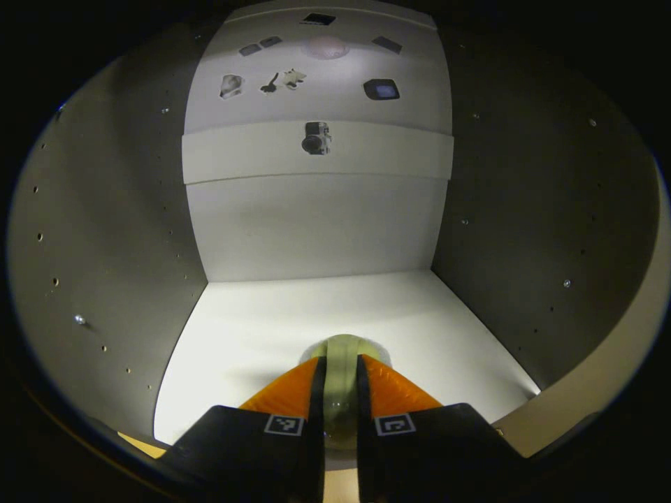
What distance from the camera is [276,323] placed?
0.762ft

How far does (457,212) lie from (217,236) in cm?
32.4

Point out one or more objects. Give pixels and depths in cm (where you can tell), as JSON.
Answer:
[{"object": "pale cabinet", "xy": [103, 230]}, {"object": "white cabinet floor", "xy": [284, 327], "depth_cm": 22.6}]

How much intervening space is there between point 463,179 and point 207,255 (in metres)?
0.365

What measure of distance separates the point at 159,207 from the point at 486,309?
388 millimetres

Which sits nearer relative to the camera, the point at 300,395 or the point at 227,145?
the point at 300,395

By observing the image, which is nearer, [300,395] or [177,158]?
[300,395]

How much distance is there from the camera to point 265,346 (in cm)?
19.8

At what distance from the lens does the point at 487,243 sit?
0.214 meters

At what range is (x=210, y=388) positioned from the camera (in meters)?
0.138

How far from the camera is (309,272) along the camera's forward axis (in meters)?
0.319

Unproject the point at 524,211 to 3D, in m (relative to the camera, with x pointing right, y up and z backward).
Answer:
(0.181, 0.045, -0.154)

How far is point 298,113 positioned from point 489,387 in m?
0.384

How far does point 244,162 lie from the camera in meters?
0.229

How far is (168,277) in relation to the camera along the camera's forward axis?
19.1 cm

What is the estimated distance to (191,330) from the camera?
0.667ft

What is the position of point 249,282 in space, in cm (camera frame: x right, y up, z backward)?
(-12.6, -5.2, -31.0)
